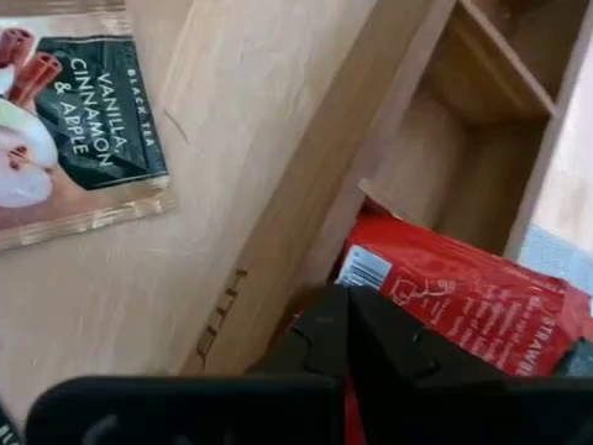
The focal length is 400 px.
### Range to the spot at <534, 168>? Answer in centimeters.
15.8 centimeters

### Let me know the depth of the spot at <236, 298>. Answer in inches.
5.0 inches

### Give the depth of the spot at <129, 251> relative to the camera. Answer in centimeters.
12.5 centimeters

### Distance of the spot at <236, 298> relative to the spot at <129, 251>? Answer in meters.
0.036 meters

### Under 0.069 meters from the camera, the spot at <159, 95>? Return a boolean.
false

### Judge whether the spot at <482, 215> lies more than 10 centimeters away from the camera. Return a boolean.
true

